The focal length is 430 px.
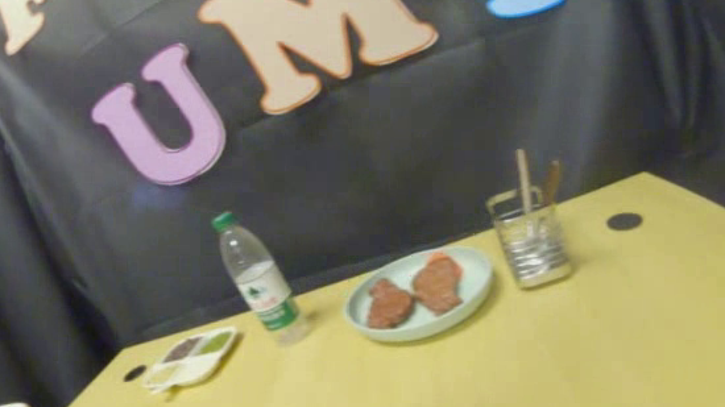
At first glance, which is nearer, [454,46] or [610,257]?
[610,257]

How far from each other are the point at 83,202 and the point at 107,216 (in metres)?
0.086

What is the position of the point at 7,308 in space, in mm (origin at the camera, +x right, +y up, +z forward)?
(-833, -250, 741)

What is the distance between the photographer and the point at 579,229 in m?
0.641

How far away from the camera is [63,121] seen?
87.8cm

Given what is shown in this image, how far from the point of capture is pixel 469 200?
2.719ft

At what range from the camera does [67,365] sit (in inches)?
31.43

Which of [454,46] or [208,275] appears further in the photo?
[208,275]

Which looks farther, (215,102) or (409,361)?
(215,102)

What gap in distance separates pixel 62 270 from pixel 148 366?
1.579 ft

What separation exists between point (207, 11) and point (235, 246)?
0.584m

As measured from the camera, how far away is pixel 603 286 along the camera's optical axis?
0.463 m

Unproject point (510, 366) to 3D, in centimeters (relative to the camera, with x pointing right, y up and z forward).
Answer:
(15.8, -17.9, 39.3)

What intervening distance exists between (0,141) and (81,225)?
39.4 centimetres

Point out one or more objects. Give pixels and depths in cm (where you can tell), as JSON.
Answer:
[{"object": "small dish", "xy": [193, 358], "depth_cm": 62.7}, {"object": "worktop", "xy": [686, 370]}, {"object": "water bottle", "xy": [261, 279]}]

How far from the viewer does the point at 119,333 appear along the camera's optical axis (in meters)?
0.940

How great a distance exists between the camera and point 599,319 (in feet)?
1.333

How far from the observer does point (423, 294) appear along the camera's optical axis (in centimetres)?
58.1
